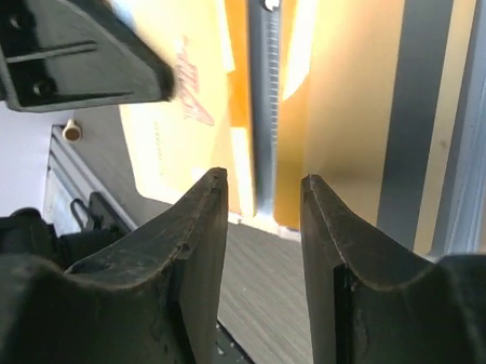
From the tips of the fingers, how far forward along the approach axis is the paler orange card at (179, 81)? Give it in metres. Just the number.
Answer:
0.039
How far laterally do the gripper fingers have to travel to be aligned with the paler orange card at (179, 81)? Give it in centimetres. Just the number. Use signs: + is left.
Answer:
3.1
